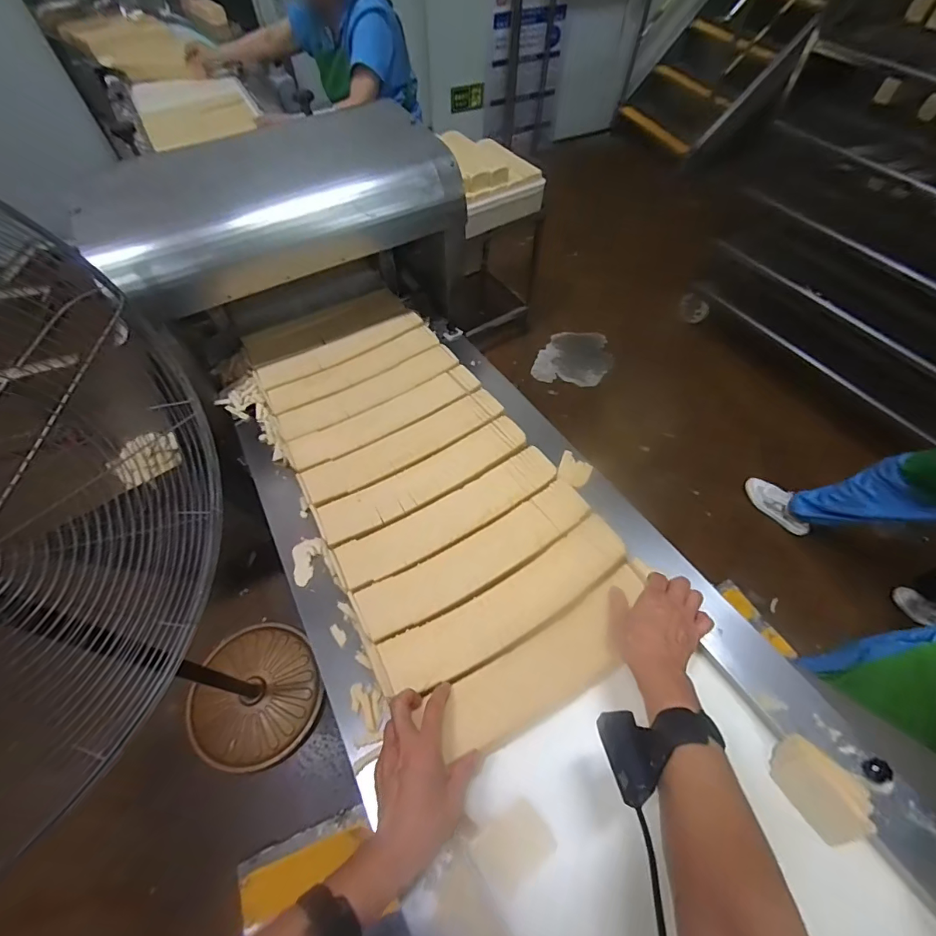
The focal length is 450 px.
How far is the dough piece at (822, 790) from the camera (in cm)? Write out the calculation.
Edge pixels: (779, 740), (867, 838)
True span ≈ 14.3 cm
Apparent span = √((867 − 779)² + (838 − 740)²) = 132 px
Depth = focal length × true span ÷ apparent span = 450 × 14.3 ÷ 132 = 48.8 cm
